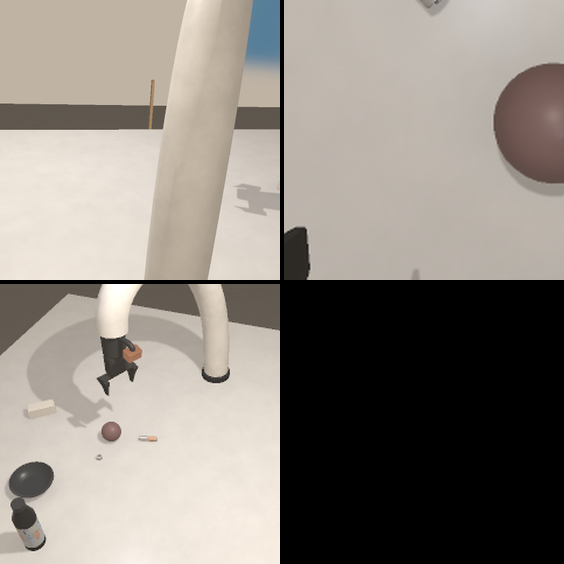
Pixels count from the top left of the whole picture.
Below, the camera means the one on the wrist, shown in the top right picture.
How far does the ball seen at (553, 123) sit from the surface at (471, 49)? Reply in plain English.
A straight line from the surface at (471, 49) to the ball seen at (553, 123) would be 6.9 centimeters long.
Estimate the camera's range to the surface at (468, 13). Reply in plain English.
The surface at (468, 13) appears at a camera distance of 29.6 centimeters.
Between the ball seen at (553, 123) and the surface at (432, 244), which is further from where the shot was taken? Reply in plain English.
Comparing the ball seen at (553, 123) and the surface at (432, 244), the more distant object is the surface at (432, 244).
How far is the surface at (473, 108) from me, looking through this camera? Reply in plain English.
Relative to the camera, the surface at (473, 108) sits at a depth of 31.0 centimeters.
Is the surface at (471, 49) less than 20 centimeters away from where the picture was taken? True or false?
False
